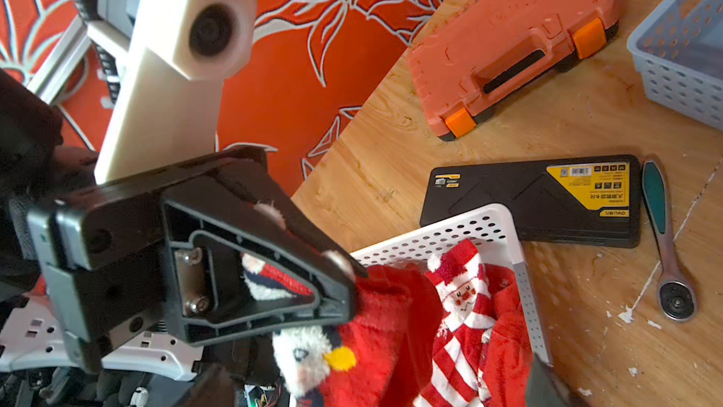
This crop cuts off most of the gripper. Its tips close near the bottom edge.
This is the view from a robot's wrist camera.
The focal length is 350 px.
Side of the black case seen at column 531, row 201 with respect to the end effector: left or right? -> Right
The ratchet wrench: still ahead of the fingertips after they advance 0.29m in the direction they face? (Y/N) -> N
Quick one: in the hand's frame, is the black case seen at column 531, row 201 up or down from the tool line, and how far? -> 0.11m down
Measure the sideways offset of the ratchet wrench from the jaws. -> 0.27m right
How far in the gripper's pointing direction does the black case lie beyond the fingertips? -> 0.30m
